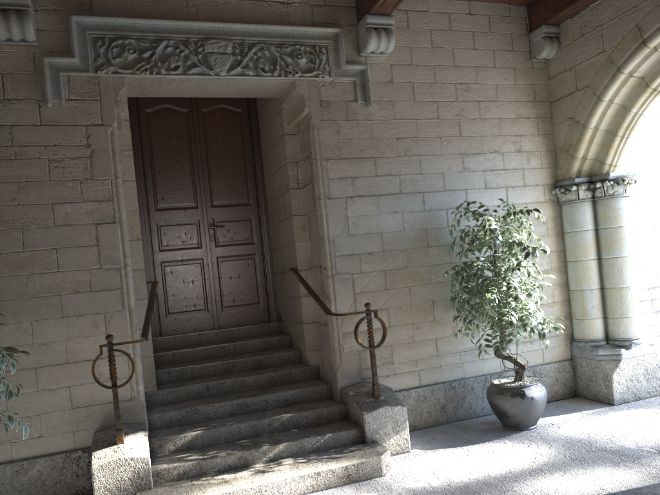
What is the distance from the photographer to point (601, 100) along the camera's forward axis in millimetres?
4127

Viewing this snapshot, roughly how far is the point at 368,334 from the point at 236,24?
221 cm

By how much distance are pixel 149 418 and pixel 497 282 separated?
2451mm

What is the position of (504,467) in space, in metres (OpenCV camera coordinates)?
(0.99, 1.10, 3.25)

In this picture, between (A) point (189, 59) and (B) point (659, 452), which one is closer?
(B) point (659, 452)

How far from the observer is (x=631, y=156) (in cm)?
488

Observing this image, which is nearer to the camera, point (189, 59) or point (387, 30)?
point (189, 59)

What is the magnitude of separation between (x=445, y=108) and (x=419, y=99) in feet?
0.71

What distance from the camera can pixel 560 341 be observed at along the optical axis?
4.59 meters

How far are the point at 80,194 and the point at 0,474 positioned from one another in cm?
167

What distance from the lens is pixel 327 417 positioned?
3793mm

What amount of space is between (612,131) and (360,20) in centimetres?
204

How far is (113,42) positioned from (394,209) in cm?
212

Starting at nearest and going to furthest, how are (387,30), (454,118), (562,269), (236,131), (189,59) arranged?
(189,59) → (387,30) → (454,118) → (562,269) → (236,131)

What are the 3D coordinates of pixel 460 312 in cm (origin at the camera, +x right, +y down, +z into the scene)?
(90, 27, 392)

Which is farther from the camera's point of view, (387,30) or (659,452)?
(387,30)

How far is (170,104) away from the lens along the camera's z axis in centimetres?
479

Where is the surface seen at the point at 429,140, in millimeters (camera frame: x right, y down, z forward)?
(740, -995, 4241)

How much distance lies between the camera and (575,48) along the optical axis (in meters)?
4.31

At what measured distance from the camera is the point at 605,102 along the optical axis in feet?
13.5

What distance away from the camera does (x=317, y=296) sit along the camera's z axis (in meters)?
4.00

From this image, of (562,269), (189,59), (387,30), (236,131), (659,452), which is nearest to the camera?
(659,452)

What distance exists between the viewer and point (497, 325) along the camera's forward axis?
12.0 ft
